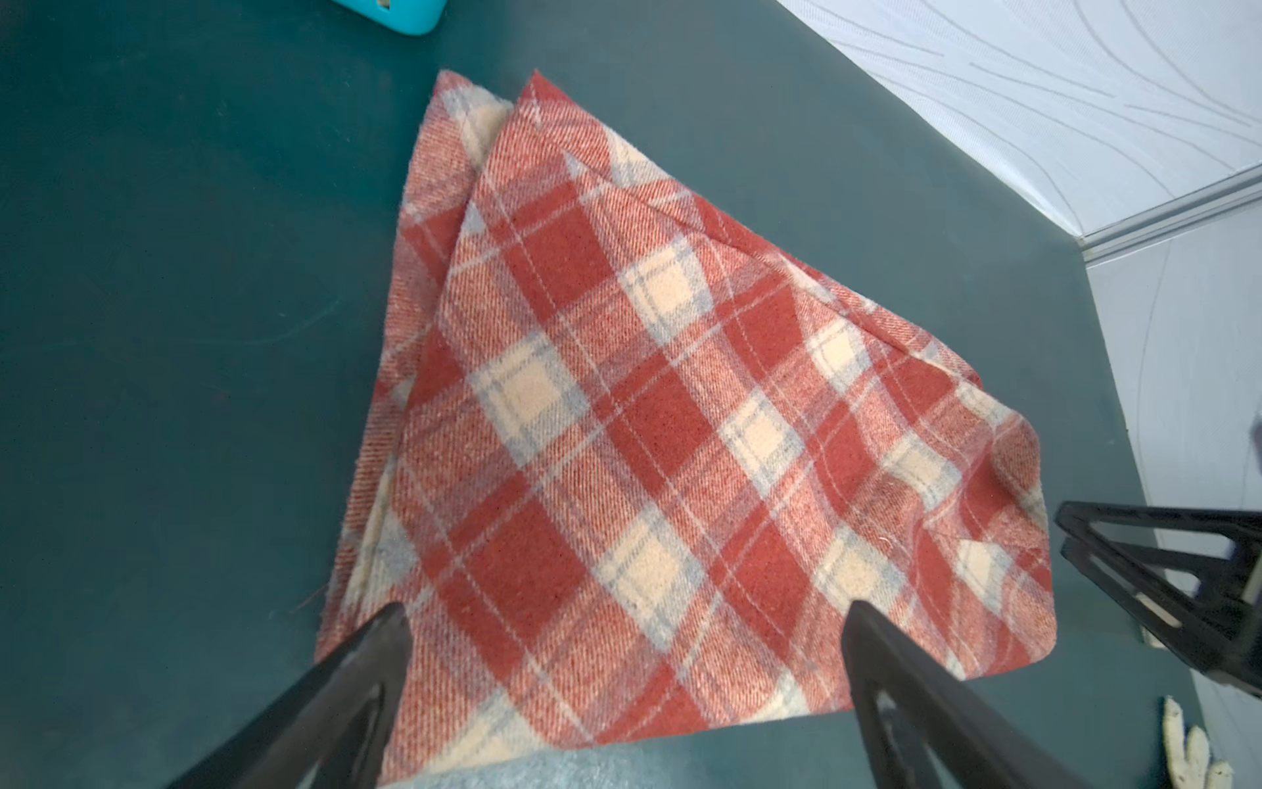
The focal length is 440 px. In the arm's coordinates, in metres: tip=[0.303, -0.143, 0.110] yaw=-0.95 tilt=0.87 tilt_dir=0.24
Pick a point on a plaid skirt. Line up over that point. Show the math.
Plaid skirt: pixel (649, 409)
Spot straight below the gripper: (522, 594)
Error right in the picture ~ 0.057 m
Error up in the picture ~ 0.077 m
Picture right, in the arm's axes = (cos(yaw), sin(yaw)) = (cos(-0.95), sin(-0.95)) = (0.582, -0.813)
Picture up, in the arm's axes = (-sin(yaw), cos(yaw)) = (0.813, 0.582)
Move = error right * picture right + error up * picture up = 0.057 * (0.582, -0.813) + 0.077 * (0.813, 0.582) = (0.096, -0.002) m
Goal = tip + move = (0.303, -0.143) + (0.096, -0.002) = (0.399, -0.145) m
Distance to move = sqrt(0.096**2 + (-0.002)**2) = 0.096 m
Lined up already (within 0.02 m)? 0.096 >= 0.02, so no
